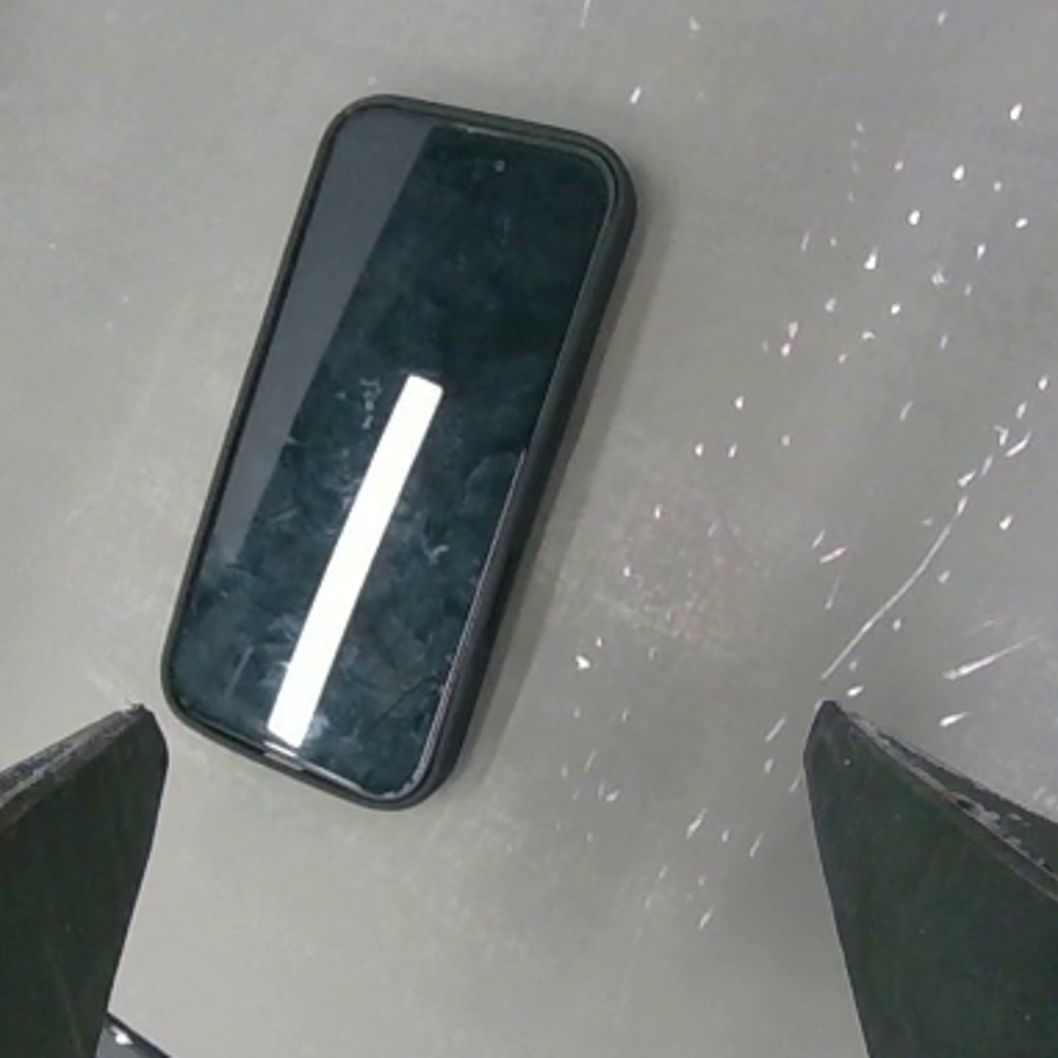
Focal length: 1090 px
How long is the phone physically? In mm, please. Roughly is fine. 152 mm
